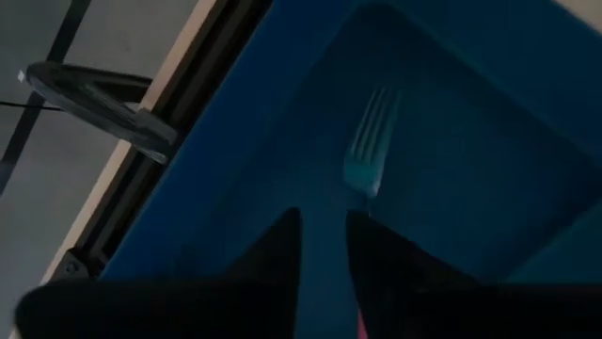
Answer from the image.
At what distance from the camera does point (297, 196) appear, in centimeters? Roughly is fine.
19 cm
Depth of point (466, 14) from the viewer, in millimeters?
133 mm
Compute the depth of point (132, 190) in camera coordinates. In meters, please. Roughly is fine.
0.21 m
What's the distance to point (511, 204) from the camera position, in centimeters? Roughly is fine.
17 cm
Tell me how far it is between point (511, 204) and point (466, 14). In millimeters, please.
104 mm
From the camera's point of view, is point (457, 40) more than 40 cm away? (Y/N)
N
